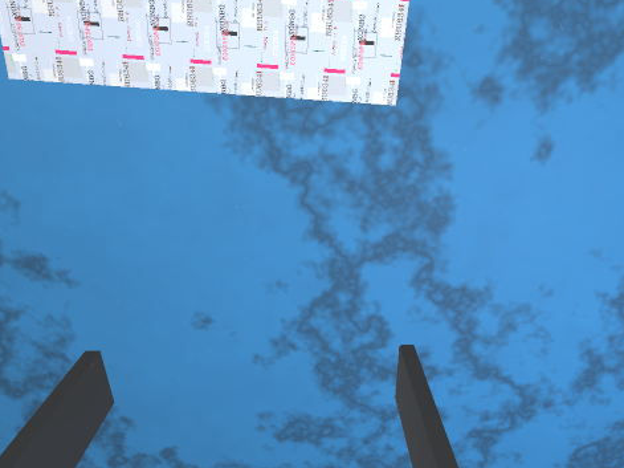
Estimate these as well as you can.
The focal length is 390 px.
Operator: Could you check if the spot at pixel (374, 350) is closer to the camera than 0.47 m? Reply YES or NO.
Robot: YES
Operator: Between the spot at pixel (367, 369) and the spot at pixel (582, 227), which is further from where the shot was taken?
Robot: spot at pixel (367, 369)
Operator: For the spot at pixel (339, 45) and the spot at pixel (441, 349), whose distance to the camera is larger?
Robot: spot at pixel (441, 349)
